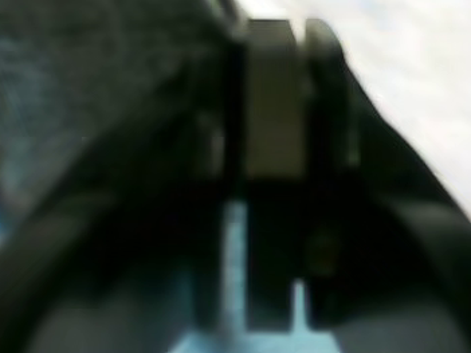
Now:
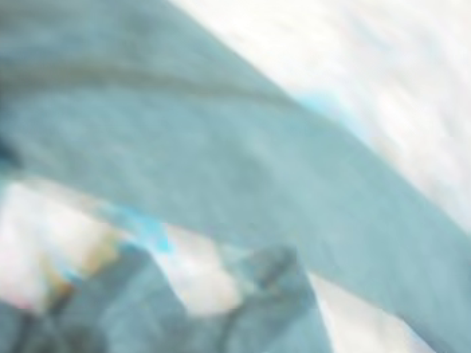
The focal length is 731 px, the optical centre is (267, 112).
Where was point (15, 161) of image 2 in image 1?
out of view
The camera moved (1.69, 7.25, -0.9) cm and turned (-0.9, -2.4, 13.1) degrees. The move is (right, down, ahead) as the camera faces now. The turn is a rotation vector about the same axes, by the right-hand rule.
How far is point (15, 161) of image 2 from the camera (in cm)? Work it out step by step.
In image 1: out of view, so can't triangulate
Depth ≈ 26.3 cm
